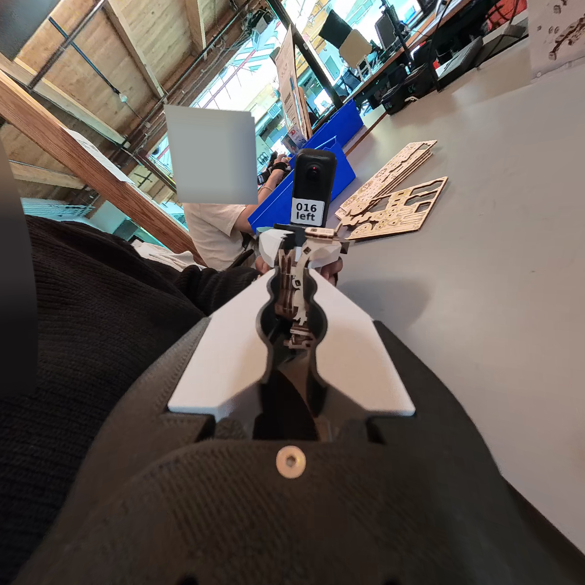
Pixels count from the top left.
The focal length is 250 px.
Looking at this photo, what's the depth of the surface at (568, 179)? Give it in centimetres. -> 19.2
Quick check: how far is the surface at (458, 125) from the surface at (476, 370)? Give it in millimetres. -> 424
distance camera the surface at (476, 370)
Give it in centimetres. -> 15.2
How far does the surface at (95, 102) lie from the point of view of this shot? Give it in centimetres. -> 384.6
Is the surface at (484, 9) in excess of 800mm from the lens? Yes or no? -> Yes.
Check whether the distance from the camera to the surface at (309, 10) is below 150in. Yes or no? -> No.
